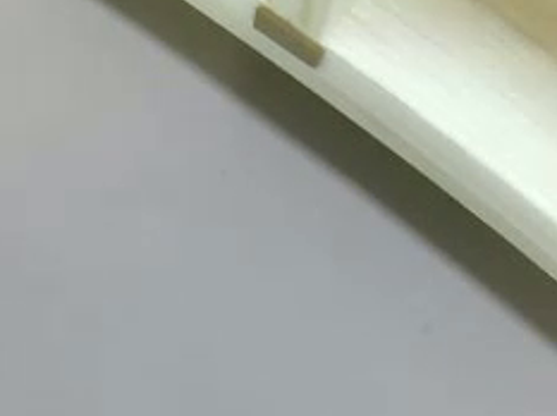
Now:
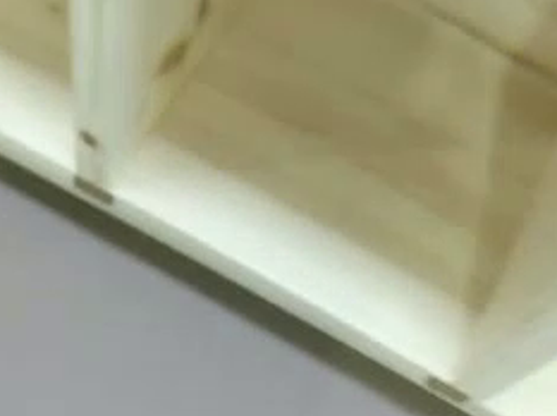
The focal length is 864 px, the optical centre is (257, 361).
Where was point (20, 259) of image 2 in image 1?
[136, 140]
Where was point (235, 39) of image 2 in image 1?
out of view
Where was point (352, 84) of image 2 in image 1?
out of view
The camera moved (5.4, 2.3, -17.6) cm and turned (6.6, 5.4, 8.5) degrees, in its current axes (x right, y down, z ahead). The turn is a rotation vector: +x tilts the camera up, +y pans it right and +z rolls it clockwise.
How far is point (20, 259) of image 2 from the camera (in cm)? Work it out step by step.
Same point in image 1: (136, 140)
Lens distortion: too large to triangulate
Depth by eye ≈ 44.4 cm
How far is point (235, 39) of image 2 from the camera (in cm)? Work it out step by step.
Same point in image 1: out of view, so can't triangulate
Depth by eye ≈ 42.1 cm
